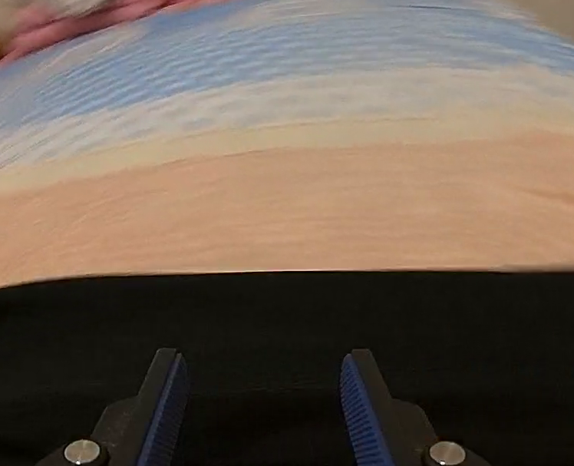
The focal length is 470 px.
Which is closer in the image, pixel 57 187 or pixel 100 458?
pixel 100 458

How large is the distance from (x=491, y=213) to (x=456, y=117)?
20.1 cm

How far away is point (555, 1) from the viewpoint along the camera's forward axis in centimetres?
164.8

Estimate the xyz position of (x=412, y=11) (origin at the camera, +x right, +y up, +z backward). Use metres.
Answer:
(0.272, 0.471, -0.907)

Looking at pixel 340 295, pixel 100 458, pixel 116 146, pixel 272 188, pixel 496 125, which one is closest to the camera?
pixel 100 458

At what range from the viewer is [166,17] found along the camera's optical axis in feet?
4.08

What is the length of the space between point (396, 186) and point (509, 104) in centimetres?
24.0

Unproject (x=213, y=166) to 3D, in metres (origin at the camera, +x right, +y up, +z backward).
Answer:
(-0.072, 0.066, -0.463)

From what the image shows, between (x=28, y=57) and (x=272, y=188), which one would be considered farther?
(x=28, y=57)

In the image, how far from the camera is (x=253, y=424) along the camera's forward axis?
0.22 metres

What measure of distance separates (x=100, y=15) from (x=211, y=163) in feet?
3.80

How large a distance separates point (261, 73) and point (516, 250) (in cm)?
51.3

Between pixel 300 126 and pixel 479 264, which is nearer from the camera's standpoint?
pixel 479 264

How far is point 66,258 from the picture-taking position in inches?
14.22

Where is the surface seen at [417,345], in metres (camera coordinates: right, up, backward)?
(0.068, -0.058, -0.236)

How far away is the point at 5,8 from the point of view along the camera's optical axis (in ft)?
5.61

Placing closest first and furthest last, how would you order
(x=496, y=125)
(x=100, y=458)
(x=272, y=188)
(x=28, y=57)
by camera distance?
(x=100, y=458) < (x=272, y=188) < (x=496, y=125) < (x=28, y=57)

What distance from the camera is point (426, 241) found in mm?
308

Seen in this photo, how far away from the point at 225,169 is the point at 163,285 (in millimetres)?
182

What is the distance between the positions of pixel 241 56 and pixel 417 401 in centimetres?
70.6

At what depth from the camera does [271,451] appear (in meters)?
0.21

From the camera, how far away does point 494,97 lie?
52.0cm

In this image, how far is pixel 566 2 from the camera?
64.63 inches
